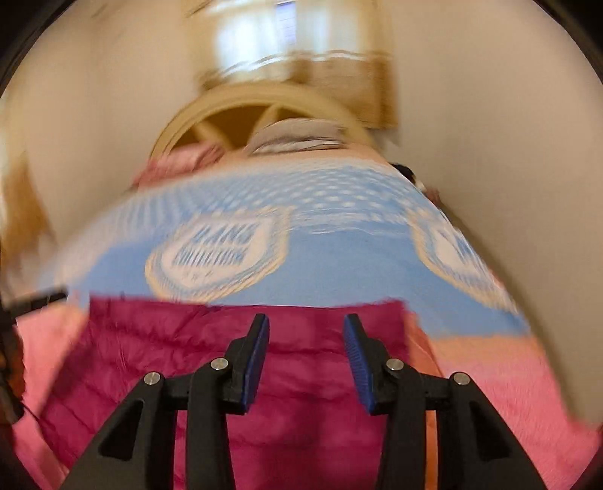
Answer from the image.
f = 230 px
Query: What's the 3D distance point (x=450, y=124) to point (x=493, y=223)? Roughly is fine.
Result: 0.85 metres.
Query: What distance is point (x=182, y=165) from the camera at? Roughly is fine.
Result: 1.12 metres.
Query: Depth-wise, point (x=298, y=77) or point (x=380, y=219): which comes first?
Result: Point (x=380, y=219).
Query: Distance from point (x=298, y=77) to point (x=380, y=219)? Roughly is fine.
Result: 1.42 metres.
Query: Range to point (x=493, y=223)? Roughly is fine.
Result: 1.11 metres.
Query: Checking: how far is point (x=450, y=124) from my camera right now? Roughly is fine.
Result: 1.31 metres.
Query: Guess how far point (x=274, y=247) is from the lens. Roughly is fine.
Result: 0.44 metres.
